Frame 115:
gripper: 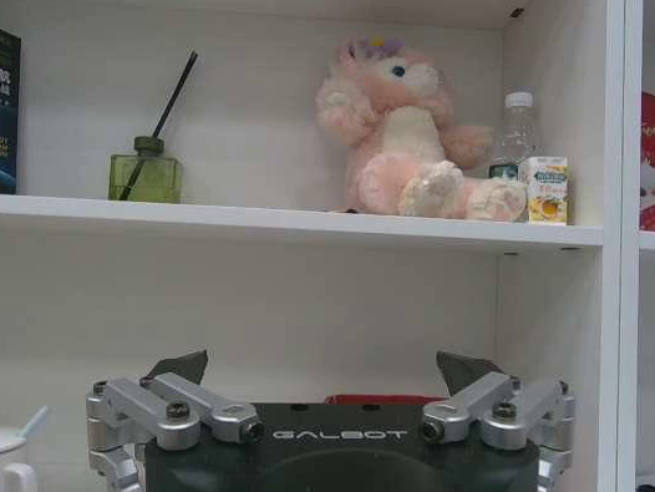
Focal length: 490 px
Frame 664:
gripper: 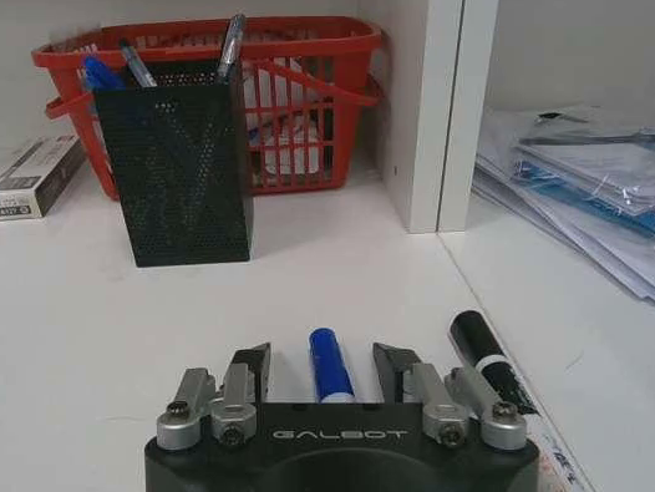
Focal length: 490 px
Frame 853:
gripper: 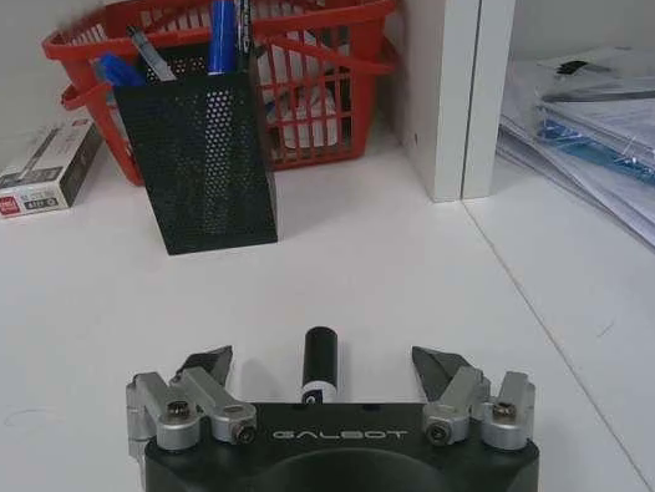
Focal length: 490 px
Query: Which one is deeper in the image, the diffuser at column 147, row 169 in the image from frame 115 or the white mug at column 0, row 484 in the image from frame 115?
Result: the diffuser
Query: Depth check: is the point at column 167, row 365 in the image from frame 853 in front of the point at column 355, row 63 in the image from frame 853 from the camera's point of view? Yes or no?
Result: yes
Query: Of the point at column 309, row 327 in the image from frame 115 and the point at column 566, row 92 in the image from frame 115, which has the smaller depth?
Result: the point at column 566, row 92 in the image from frame 115
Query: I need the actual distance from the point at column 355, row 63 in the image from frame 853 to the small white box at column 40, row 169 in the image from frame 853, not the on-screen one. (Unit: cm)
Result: 25.9 centimetres
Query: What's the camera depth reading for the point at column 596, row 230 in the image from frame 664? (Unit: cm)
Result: 30.2 centimetres
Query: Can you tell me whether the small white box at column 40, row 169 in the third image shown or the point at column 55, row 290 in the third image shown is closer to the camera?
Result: the point at column 55, row 290 in the third image shown
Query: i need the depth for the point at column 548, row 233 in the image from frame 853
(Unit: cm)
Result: 29.6 centimetres
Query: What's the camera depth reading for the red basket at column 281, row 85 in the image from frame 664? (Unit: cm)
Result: 33.1 centimetres
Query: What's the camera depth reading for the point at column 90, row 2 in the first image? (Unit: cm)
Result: 68.5 centimetres
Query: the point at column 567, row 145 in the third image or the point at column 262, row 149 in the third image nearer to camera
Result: the point at column 262, row 149 in the third image
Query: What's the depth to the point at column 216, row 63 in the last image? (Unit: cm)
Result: 28.3 centimetres
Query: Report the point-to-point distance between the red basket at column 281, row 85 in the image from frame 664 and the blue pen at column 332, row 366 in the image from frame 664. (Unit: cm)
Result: 20.9 centimetres
